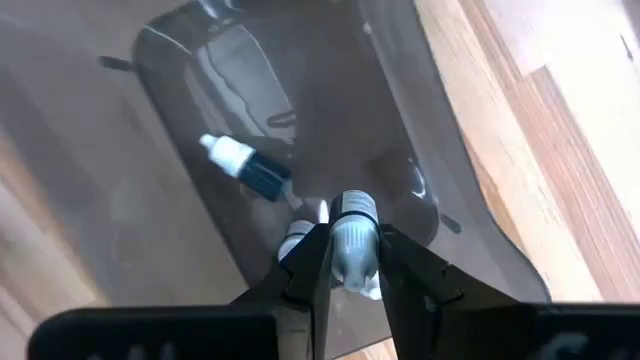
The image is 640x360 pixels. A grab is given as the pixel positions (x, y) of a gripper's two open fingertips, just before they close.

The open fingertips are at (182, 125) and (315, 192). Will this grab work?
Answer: Yes

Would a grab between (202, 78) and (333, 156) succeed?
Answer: No

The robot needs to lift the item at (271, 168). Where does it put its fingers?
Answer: [[230, 189], [269, 130]]

